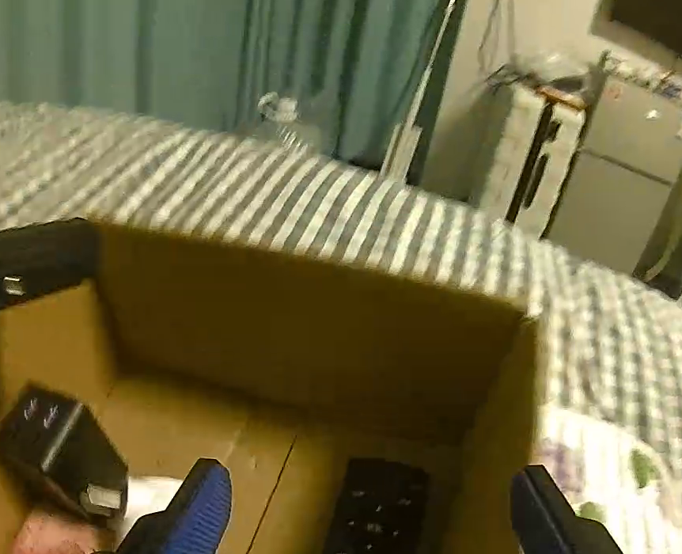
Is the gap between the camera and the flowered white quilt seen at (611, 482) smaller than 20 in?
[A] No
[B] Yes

[B]

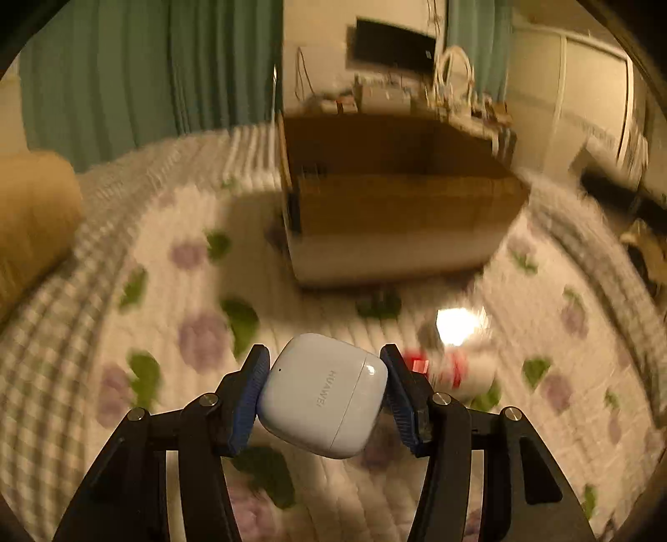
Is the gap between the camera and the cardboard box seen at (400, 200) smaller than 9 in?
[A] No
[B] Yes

[B]

